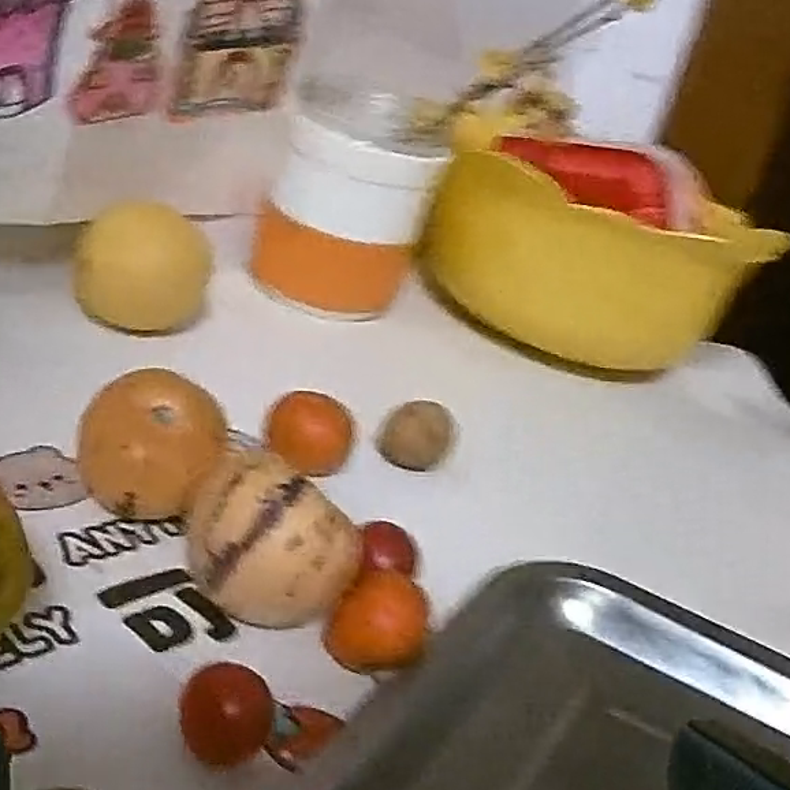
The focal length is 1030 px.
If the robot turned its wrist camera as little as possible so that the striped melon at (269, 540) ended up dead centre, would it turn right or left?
left
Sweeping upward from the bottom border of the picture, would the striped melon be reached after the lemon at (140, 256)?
no
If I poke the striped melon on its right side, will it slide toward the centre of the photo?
no
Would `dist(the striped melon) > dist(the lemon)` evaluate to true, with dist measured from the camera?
no
